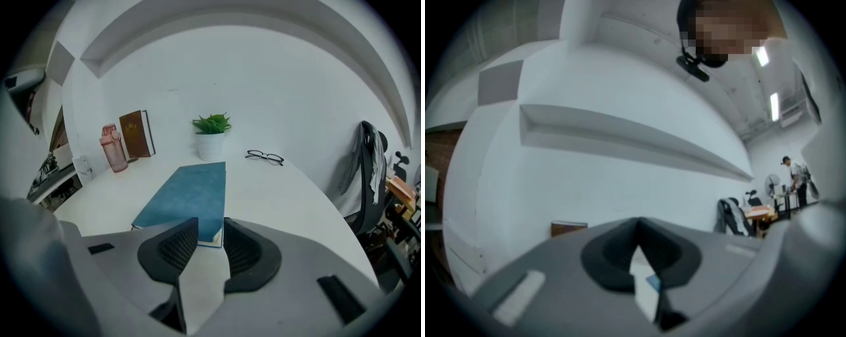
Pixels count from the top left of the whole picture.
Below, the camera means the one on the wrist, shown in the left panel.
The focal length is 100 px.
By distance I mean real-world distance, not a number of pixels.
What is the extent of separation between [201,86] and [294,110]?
1.232 ft

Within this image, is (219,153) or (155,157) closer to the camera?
(219,153)

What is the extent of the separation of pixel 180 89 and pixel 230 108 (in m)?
0.22

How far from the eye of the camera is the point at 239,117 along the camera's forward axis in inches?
13.88

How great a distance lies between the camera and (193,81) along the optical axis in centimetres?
30.6

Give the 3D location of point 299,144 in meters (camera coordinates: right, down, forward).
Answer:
(0.401, -0.109, 0.357)

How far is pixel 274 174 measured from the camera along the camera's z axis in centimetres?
25.8

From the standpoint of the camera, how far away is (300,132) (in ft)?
1.08

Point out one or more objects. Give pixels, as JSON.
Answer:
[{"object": "notebook", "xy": [186, 192]}]

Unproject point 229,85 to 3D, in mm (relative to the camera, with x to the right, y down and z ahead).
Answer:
(69, -311, 300)

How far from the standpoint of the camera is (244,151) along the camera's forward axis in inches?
16.29

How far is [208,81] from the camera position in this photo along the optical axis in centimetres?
30.2

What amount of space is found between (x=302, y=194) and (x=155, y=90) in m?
0.62

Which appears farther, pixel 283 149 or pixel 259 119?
pixel 283 149

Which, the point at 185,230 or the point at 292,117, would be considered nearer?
the point at 185,230

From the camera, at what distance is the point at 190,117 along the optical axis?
1.235 ft

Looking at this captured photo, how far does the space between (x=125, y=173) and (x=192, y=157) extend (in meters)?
0.27

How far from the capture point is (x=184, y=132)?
41.0 cm
